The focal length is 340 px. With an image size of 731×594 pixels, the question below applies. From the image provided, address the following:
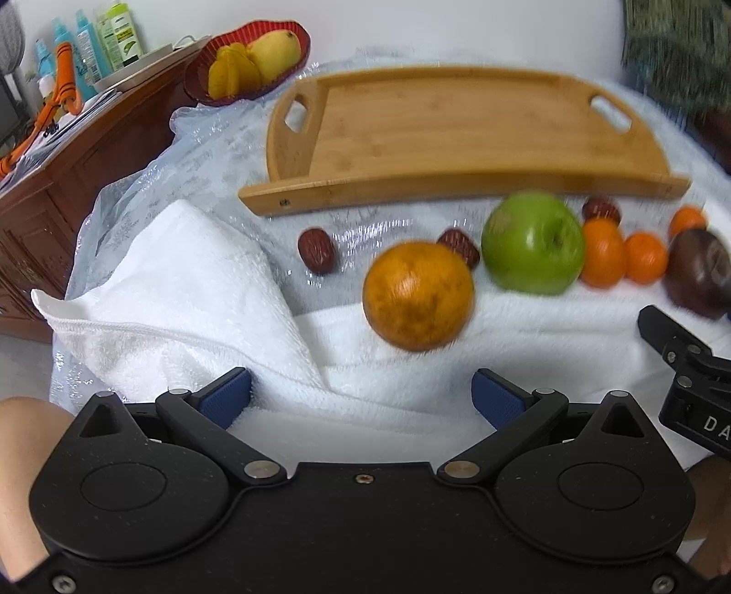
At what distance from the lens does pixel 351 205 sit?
23.3 centimetres

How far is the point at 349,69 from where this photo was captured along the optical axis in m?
0.468

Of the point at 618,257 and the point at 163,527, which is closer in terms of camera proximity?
the point at 163,527

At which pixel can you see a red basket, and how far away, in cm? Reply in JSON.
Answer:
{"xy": [249, 60], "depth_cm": 40.1}

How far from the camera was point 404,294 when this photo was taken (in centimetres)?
14.0

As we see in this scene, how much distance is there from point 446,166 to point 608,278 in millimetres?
124

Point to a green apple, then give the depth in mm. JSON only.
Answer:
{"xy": [532, 242], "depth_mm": 148}

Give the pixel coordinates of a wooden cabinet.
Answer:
(69,174)

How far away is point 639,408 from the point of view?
68 millimetres

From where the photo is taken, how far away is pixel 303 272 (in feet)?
0.679

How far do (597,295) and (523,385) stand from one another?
0.249 feet

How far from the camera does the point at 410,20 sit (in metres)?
0.536

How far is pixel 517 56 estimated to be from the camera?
56.1 cm

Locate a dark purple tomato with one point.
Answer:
[699,272]

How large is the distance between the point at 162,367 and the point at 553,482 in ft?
0.574

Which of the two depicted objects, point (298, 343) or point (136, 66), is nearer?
point (298, 343)

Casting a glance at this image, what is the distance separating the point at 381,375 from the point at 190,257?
134 mm

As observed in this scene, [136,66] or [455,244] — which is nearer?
[455,244]

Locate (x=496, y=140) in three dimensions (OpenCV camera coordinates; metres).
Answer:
(0.113, -0.126, 0.257)

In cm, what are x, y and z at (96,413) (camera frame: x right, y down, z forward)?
(-7.6, 3.6, 6.9)

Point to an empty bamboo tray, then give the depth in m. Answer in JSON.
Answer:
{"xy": [457, 133], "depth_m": 0.269}

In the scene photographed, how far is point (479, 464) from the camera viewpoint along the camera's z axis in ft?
0.200
